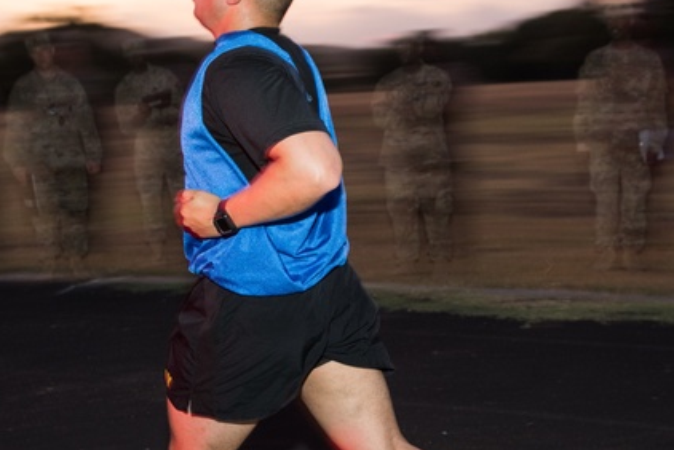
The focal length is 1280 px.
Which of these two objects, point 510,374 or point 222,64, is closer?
point 222,64

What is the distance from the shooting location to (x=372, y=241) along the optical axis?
1312 cm

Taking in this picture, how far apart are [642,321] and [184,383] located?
5.10m

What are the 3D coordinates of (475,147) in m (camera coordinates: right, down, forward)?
(2.85, -1.60, 26.32)

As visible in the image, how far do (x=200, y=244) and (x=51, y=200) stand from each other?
7849mm

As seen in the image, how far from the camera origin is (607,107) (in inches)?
374

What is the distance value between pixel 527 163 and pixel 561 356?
15708mm

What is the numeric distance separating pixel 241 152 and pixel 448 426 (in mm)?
3006

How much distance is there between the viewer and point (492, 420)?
560 cm

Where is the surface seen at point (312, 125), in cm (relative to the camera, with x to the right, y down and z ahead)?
(-5, -21, 264)

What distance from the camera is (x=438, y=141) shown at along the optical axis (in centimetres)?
1023

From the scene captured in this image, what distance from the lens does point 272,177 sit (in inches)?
103

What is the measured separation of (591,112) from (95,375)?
14.8 feet

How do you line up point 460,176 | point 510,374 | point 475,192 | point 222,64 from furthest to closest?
point 475,192
point 460,176
point 510,374
point 222,64

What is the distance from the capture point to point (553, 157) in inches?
911

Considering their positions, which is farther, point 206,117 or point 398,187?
point 398,187

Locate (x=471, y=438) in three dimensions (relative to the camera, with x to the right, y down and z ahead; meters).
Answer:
(0.56, 0.89, 5.34)

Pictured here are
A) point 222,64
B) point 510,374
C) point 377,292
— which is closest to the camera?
point 222,64

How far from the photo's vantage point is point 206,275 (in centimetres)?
291

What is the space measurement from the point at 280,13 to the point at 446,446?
9.10 feet

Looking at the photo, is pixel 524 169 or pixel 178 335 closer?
pixel 178 335

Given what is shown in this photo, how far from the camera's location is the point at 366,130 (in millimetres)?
32988

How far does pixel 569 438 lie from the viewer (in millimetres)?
5266
